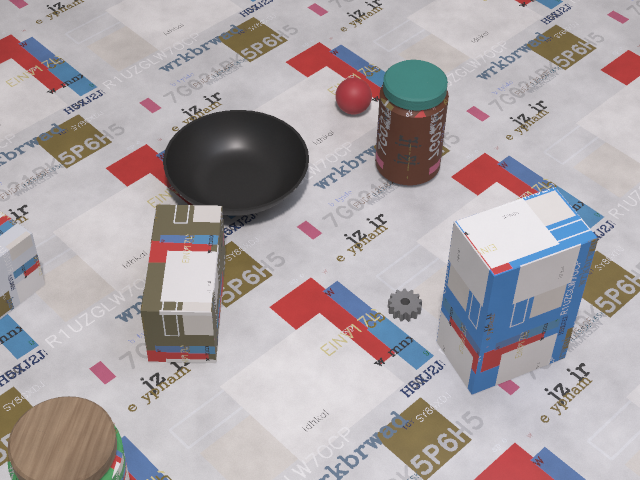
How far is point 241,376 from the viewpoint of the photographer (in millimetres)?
1057

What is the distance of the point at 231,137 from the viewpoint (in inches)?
49.00

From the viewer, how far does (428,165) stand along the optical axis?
3.937 ft

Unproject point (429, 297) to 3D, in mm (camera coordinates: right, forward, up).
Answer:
(104, 1122, -55)

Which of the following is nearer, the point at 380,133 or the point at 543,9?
the point at 380,133

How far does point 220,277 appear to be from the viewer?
1.094 metres

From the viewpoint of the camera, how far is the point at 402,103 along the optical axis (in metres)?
1.140

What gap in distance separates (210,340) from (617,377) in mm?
366

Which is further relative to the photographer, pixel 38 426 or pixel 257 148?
pixel 257 148

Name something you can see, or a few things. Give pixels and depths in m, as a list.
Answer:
- ball (353, 95): 1.265 m
- box (513, 288): 0.952 m

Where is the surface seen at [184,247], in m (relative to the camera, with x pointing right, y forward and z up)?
(-0.122, 1.061, -0.007)

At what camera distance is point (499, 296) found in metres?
0.951

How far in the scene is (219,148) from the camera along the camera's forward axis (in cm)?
124.1

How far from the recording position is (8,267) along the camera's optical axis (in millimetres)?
1068

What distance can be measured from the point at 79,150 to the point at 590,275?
542 millimetres

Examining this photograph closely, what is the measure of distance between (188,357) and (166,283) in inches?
2.94

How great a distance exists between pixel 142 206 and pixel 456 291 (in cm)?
36.0

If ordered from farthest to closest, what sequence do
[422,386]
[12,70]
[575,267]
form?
[12,70], [422,386], [575,267]
